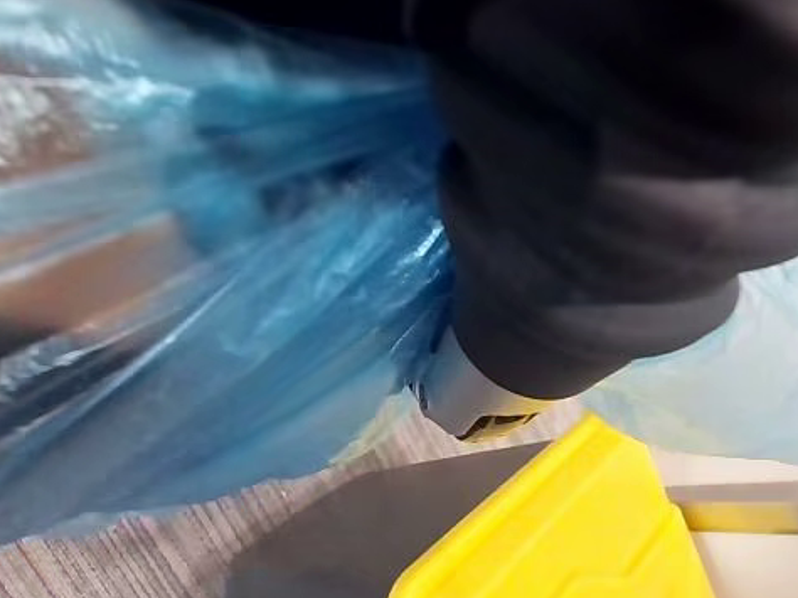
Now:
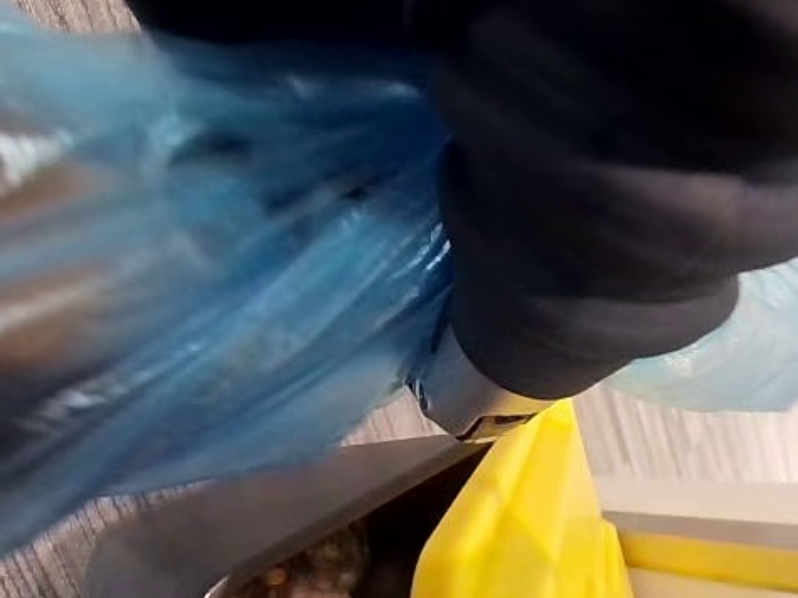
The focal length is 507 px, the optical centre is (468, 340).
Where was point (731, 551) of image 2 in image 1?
[781, 497]
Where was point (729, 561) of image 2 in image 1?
[780, 505]
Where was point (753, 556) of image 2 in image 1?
out of view
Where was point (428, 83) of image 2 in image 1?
on the gripper
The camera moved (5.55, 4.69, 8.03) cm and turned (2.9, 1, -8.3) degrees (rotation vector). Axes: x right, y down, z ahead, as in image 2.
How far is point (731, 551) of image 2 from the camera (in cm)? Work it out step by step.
In image 1: (781, 497)
Lens distortion: small
With the camera's turn undone = (781, 497) rotated by (-2.9, -1, 8.3) degrees = (747, 567)
Disparity in x = 747 - 731 = 16 px
Pixels from centre = 747 - 468 = 279 px
Depth = (focal length × move right - pixels from centre × move ahead) / disparity = (507 × 5.55 - 279 × 8.03) / 16 = (2813.85 - 2240.37) / 16 = 573.48 / 16 = 35.8 cm
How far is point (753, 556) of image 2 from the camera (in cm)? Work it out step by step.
In image 1: out of view, so can't triangulate
Depth by eye ≈ 34.5 cm
